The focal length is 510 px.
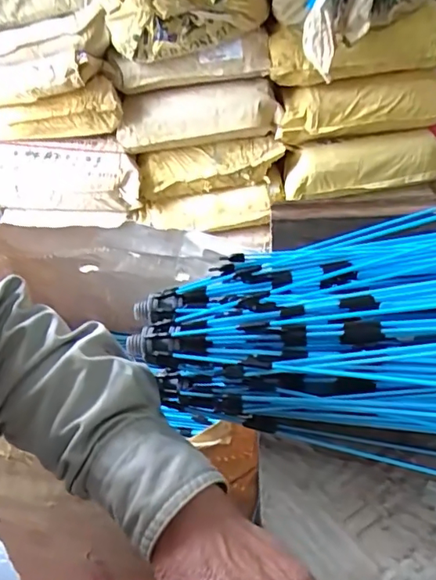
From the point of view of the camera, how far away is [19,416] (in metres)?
0.307

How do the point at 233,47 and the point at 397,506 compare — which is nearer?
the point at 397,506

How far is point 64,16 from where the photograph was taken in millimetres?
1117

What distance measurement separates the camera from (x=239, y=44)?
3.752 feet

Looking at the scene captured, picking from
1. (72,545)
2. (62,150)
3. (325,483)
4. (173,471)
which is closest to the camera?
(173,471)

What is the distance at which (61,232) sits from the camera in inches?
26.69

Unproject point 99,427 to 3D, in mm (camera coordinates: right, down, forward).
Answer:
(-70, 81, 297)

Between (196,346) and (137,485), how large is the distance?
88 mm

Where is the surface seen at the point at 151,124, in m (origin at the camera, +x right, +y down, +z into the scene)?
(-0.162, -0.400, 1.239)

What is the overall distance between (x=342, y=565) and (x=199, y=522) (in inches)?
3.31

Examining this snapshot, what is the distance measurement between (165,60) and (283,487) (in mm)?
1068

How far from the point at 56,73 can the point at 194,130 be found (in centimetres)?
33.8

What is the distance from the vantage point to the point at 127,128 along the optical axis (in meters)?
1.229

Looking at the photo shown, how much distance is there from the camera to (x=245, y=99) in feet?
3.978

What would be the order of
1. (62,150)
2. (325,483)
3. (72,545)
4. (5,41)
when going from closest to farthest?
1. (325,483)
2. (72,545)
3. (5,41)
4. (62,150)

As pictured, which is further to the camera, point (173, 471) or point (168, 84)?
point (168, 84)

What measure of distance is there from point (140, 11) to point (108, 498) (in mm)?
1048

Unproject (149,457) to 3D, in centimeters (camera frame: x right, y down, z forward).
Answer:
(-3.9, 9.5, 28.7)

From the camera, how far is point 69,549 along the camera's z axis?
2.155 ft

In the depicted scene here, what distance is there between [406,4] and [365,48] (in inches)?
4.61

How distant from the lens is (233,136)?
126.6 centimetres

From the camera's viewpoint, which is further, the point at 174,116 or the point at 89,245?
the point at 174,116

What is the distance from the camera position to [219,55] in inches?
46.22
